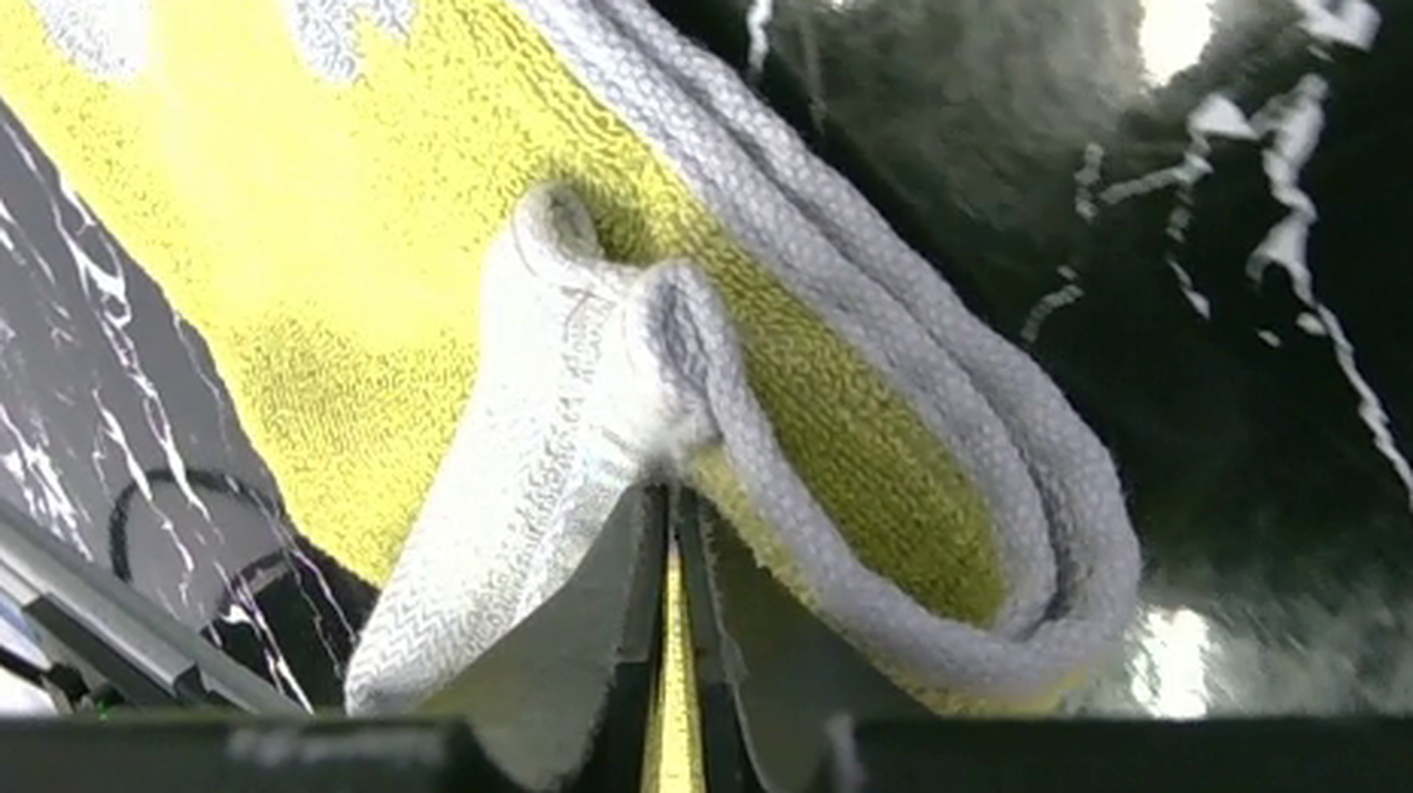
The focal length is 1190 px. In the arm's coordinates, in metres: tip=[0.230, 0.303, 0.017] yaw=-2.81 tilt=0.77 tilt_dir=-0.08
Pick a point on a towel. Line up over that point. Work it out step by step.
Towel: pixel (475, 226)
Where the gripper would land: (715, 484)
Error right in the picture ≈ -0.028 m
Error up in the picture ≈ 0.032 m
Picture right, in the arm's axes = (cos(yaw), sin(yaw)) = (cos(-2.81), sin(-2.81)) = (-0.946, -0.326)
Picture up, in the arm's axes = (-sin(yaw), cos(yaw)) = (0.326, -0.946)
Move = error right × picture right + error up × picture up = -0.028 × (-0.946, -0.326) + 0.032 × (0.326, -0.946) = (0.037, -0.021) m
New position = tip + move = (0.230, 0.303) + (0.037, -0.021) = (0.267, 0.282) m
Length of the move = √(0.037² + (-0.021)²) = 0.043 m
Lined up to begin with (within 0.02 m)? 0.043 ≥ 0.02, so no
